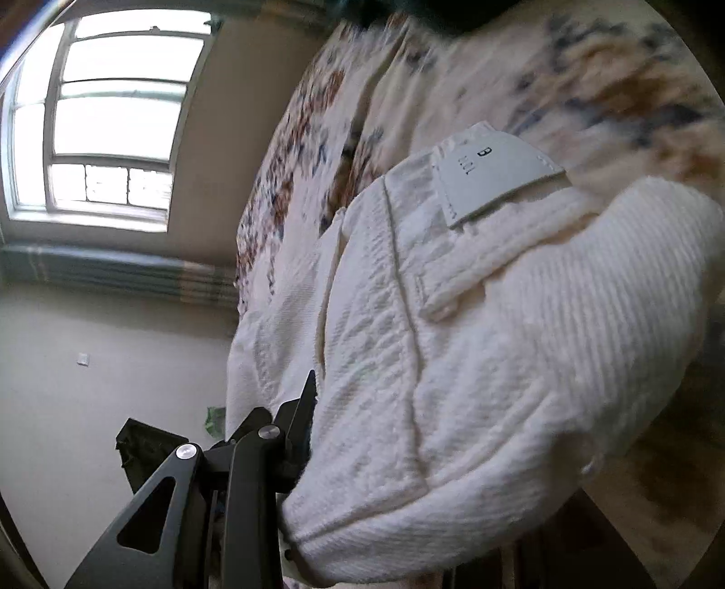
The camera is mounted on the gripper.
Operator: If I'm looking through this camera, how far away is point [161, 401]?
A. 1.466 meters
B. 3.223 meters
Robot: A. 1.466 meters
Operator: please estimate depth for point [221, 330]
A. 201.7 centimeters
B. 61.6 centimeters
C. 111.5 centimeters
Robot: A. 201.7 centimeters
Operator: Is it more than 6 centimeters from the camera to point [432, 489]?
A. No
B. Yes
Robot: A. No
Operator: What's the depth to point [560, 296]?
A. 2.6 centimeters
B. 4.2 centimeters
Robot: B. 4.2 centimeters
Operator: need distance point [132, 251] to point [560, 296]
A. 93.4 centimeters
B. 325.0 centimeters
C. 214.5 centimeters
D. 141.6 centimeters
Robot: C. 214.5 centimeters
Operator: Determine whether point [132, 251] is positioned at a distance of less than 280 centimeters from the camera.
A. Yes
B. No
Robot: A. Yes
